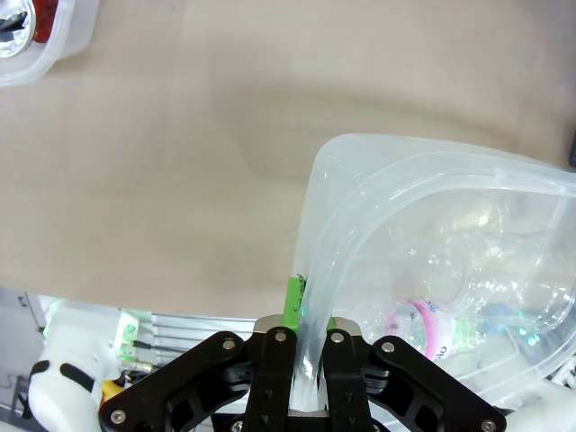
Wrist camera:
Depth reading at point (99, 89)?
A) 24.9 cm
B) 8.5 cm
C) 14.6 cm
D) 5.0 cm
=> A
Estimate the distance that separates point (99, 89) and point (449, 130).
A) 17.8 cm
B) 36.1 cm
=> B
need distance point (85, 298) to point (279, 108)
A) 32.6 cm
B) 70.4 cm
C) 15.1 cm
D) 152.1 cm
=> A
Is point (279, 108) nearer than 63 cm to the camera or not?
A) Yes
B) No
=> A
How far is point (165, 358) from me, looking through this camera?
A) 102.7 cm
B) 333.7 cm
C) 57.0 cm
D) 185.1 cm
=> C
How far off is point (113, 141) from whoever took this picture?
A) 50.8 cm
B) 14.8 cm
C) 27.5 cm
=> C
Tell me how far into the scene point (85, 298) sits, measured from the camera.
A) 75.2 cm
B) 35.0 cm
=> B
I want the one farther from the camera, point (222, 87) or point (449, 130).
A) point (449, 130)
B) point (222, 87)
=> A
